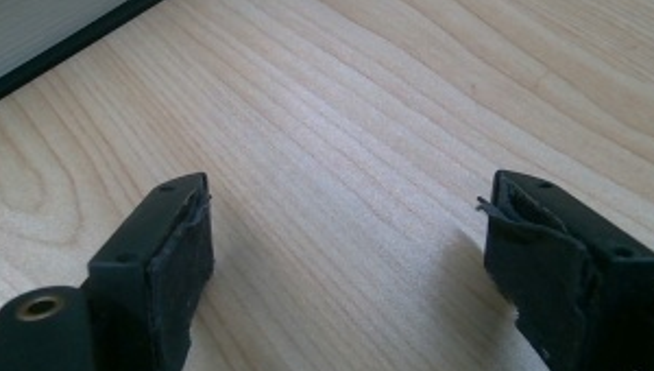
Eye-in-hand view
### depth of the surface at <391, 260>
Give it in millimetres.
about 108 millimetres

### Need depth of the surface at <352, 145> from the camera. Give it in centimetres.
about 12.2 centimetres

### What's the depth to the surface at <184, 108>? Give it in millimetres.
about 126 millimetres

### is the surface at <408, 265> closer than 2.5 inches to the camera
no

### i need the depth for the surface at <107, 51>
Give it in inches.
about 5.3 inches

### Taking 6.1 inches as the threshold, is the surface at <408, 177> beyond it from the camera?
no

